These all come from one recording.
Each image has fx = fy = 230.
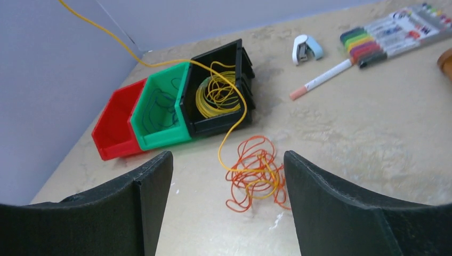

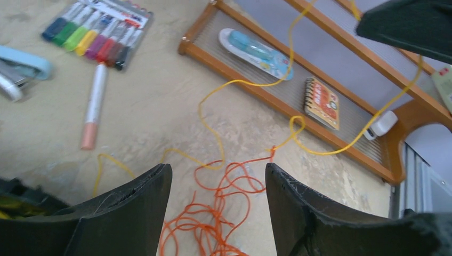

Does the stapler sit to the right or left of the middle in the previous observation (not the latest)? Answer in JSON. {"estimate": "right"}
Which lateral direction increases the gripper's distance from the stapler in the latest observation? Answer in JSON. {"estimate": "right"}
